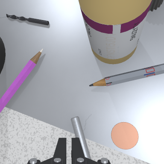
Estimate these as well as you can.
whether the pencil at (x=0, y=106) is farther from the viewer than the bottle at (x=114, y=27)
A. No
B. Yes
B
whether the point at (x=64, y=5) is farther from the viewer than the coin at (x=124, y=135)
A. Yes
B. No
A
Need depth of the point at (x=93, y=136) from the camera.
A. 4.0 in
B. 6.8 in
B
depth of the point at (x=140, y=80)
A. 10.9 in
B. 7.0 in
B
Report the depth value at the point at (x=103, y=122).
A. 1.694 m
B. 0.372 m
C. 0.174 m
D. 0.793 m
C
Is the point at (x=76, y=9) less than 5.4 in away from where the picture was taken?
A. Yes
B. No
B
